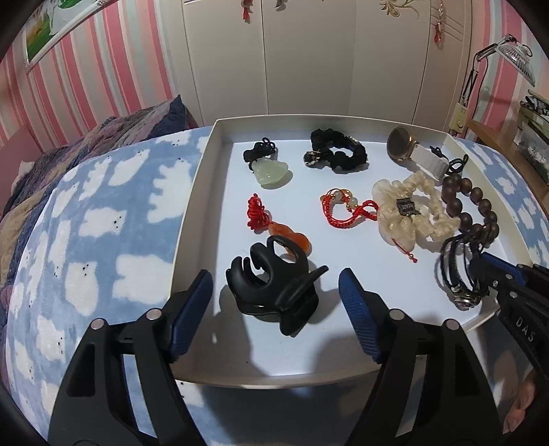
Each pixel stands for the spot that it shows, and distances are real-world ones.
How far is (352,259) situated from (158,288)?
0.143 m

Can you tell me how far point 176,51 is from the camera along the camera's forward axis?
60.6 centimetres

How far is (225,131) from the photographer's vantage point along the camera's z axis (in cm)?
22.3

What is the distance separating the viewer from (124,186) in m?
0.199

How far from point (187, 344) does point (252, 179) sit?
0.505 ft

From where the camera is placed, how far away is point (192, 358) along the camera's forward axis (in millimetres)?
100

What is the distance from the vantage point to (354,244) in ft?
0.494

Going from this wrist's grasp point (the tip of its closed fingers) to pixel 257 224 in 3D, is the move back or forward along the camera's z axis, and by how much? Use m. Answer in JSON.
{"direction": "forward", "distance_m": 0.024}

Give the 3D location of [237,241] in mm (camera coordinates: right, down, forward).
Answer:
(-27, 16, 155)

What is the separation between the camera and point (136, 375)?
8.9 cm

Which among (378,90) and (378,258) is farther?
(378,90)

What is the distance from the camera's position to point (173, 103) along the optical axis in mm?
847

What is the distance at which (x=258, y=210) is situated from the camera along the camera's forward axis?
152 millimetres

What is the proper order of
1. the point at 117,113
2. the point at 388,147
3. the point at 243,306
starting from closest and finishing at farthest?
the point at 243,306, the point at 388,147, the point at 117,113

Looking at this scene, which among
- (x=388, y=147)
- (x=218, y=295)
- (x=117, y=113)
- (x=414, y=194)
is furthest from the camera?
(x=117, y=113)

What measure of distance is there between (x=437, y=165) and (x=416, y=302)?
0.148 meters

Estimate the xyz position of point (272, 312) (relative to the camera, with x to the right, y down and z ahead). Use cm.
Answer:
(-0.1, 4.8, 10.2)

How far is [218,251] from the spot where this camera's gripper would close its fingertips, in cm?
4.6

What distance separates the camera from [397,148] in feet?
0.673

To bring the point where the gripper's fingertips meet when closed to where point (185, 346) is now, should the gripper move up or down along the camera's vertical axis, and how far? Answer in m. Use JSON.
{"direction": "down", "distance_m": 0.018}

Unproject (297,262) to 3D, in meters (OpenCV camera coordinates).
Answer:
(0.012, 0.023, 0.110)

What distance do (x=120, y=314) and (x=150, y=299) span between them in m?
0.031

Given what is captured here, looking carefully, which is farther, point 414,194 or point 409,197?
point 414,194

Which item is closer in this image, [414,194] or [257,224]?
[257,224]

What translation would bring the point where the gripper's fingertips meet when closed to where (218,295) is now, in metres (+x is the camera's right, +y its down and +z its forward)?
(-0.037, 0.016, -0.001)

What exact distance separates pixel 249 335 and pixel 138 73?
175.5 centimetres

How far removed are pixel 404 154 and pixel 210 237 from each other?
0.703ft
